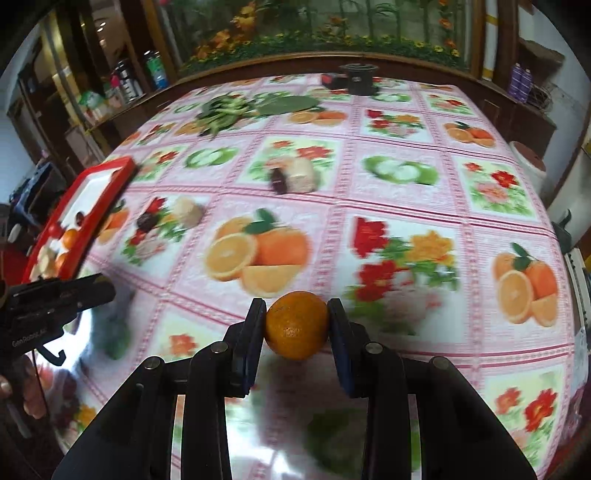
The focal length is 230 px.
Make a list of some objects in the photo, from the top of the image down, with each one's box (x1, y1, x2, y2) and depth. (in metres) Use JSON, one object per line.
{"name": "black pot", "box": [340, 64, 379, 96], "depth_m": 0.318}
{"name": "green leaf", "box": [256, 208, 277, 224], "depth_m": 0.201}
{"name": "green leaf", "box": [243, 221, 274, 235], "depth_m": 0.194}

